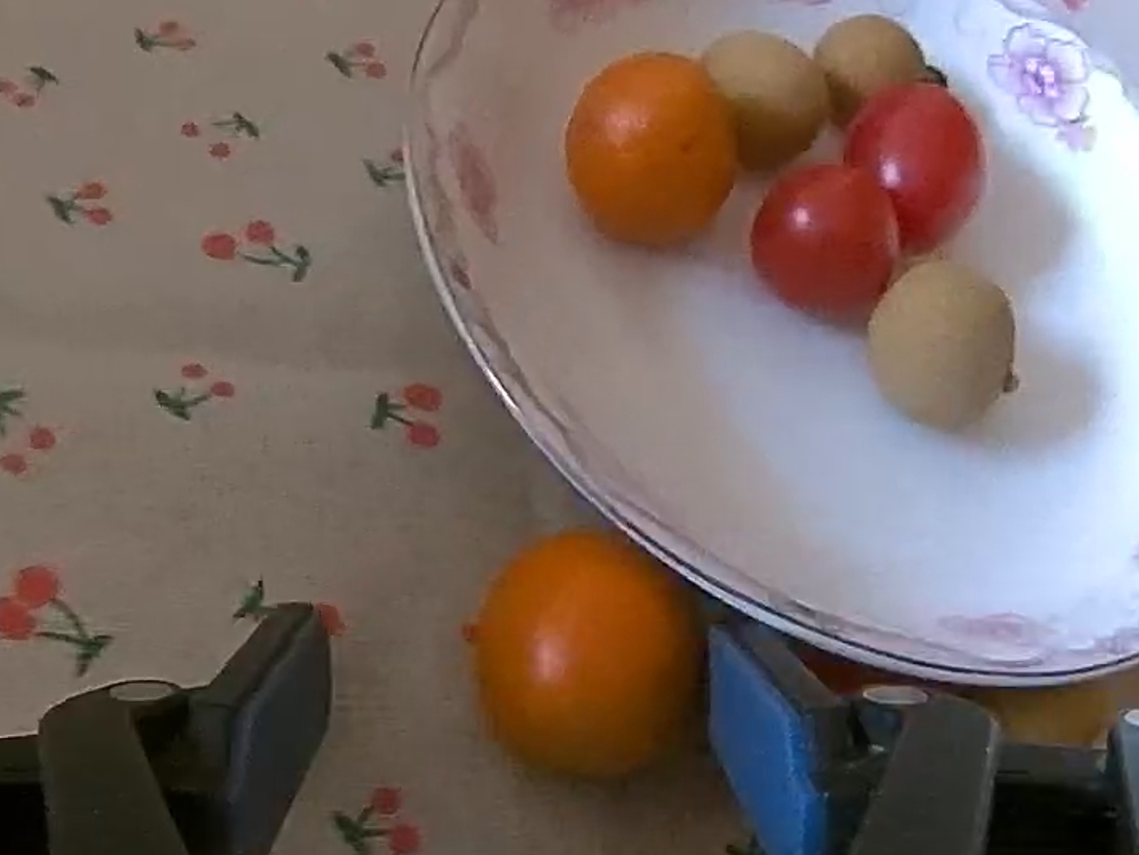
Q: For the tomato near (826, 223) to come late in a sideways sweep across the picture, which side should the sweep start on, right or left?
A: left
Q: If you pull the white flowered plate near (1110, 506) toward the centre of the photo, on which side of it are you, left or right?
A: left
